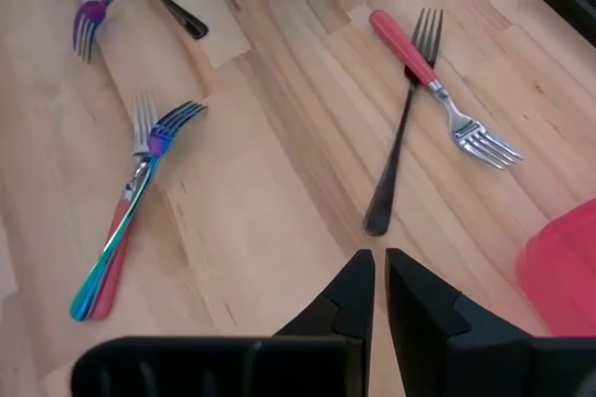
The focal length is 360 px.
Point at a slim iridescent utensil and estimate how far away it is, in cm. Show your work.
Pixel: (163, 133)
Endpoints: (70, 313), (188, 102)
Span in pixels = sqrt((188 - 70)^2 + (313 - 102)^2) = 242 px
Real span ≈ 19.6 cm
Depth = focal length * real span / span in pixels = 360 * 19.6 / 242 = 29.2 cm
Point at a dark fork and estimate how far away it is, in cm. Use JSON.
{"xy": [428, 31], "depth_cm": 32.8}
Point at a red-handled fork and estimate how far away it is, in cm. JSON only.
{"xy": [472, 137], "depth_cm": 29.1}
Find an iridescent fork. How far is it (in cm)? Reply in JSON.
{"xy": [89, 17], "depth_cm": 36.9}
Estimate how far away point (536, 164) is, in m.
0.278
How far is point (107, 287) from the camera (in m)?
0.281
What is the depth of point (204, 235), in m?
0.291
